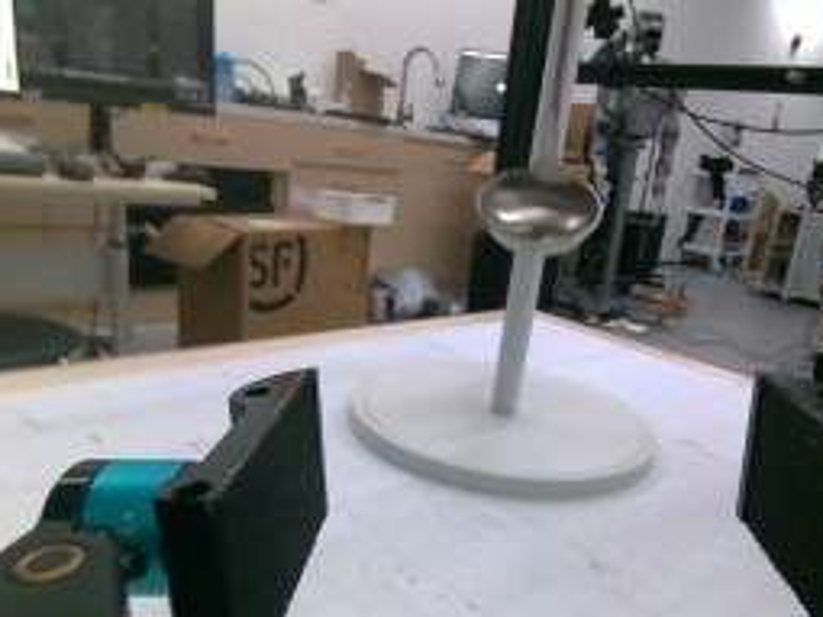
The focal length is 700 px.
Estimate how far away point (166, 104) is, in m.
1.865
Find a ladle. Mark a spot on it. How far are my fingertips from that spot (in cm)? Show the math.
Where the fingertips would meet: pixel (527, 433), depth: about 11.4 cm
Ladle: pixel (537, 205), depth: about 41.7 cm
Forward = object depth - fingertip depth = 41.7 - 11.4 = 30.3 cm
Right of the fingertips: about 3.1 cm
Down from the fingertips: about -11.6 cm
Distance = sqrt(forward^2 + right^2 + down^2) = sqrt(30.3^2 + 3.1^2 + (-11.6)^2) = 32.6 cm
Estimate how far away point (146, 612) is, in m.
0.270
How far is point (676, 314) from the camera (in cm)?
377.3
